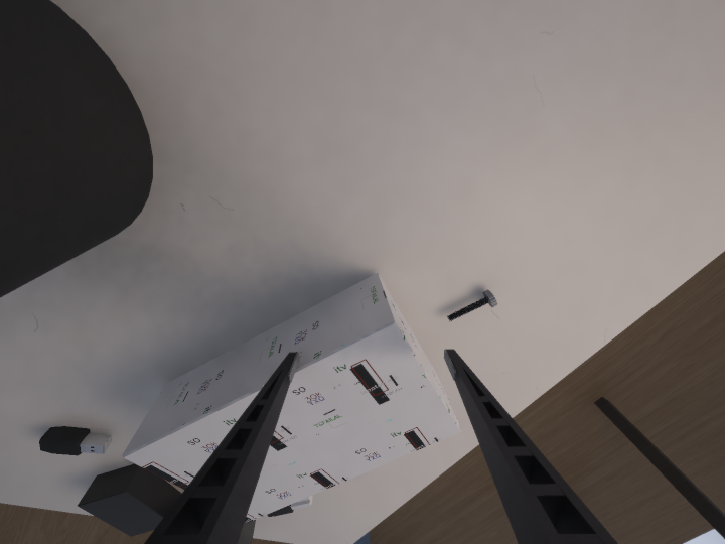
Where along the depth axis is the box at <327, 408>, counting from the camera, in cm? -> 13
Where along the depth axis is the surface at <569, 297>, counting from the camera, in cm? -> 17
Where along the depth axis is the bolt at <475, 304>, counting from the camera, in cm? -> 15
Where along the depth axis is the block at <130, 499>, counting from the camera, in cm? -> 18
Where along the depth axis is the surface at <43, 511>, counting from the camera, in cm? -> 128
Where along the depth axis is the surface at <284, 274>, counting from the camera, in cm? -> 14
